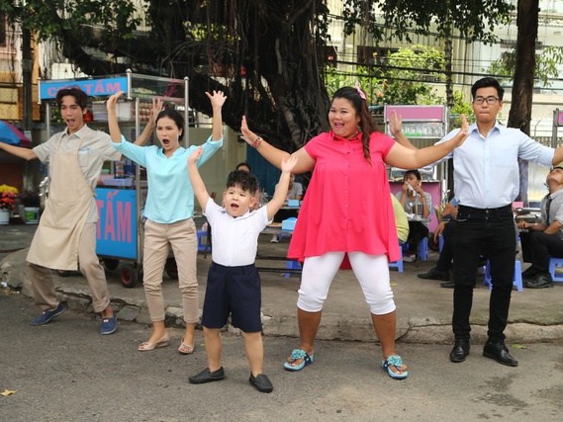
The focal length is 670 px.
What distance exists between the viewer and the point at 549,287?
23.0 feet

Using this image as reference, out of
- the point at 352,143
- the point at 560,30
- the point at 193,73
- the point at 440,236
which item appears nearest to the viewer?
the point at 352,143

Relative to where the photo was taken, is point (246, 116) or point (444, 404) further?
point (246, 116)

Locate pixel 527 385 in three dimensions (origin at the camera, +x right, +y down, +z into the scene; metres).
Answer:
(1.56, 1.11, 4.25)

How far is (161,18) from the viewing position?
1049 cm

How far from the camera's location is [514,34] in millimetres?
26784

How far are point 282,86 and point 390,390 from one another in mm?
6657

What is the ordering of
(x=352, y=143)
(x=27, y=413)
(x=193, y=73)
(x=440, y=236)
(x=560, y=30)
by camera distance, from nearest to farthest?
(x=27, y=413), (x=352, y=143), (x=440, y=236), (x=193, y=73), (x=560, y=30)

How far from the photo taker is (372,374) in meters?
4.44

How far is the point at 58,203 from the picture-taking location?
543cm

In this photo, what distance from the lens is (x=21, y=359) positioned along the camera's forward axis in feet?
15.3

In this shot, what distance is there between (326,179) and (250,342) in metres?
1.13

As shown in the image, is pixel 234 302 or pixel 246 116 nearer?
pixel 234 302

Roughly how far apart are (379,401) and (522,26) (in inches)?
301

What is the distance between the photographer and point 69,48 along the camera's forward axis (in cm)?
1050

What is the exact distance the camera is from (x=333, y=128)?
4361 millimetres

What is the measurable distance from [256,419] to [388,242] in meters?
1.42

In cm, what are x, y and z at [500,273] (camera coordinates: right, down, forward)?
(151, 43, 466)

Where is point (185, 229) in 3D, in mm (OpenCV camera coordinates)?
(-700, 137, 4900)

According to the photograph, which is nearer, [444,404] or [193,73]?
[444,404]

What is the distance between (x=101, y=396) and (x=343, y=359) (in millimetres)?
1733

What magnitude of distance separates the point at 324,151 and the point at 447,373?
1690 mm

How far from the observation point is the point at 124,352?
4.87 metres
